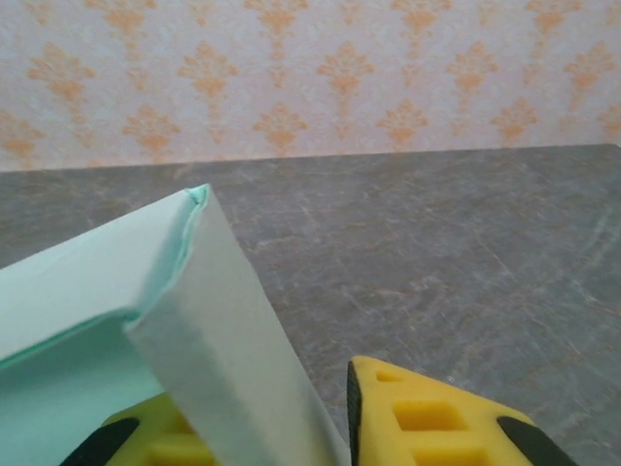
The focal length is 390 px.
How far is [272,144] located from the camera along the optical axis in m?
0.457

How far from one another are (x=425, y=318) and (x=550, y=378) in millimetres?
85

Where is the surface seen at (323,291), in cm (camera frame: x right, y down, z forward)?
(1.0, 4.4, 30.1)

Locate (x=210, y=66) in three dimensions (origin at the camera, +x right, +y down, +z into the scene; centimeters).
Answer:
(-10.2, -17.0, 39.7)

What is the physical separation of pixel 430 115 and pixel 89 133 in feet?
1.259

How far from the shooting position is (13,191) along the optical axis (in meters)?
0.399

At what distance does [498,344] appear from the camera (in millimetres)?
265

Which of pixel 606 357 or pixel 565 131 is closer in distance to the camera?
pixel 606 357

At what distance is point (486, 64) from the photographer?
425 mm

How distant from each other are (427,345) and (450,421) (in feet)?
0.687

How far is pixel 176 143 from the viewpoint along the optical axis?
443 mm

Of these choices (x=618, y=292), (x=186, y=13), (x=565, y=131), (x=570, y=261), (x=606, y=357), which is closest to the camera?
(x=606, y=357)

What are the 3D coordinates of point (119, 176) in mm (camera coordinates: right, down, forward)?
(-207, -61, 425)

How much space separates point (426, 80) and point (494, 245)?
20.2 cm

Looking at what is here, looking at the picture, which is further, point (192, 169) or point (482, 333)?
point (192, 169)

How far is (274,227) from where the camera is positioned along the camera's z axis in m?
0.360

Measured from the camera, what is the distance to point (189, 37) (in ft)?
1.238

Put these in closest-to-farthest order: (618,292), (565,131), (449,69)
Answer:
(618,292), (449,69), (565,131)

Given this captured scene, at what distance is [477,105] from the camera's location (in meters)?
0.455

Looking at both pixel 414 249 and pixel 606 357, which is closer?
pixel 606 357

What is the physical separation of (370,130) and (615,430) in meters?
0.350

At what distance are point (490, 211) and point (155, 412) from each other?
1.255 feet

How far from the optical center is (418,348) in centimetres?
26.3
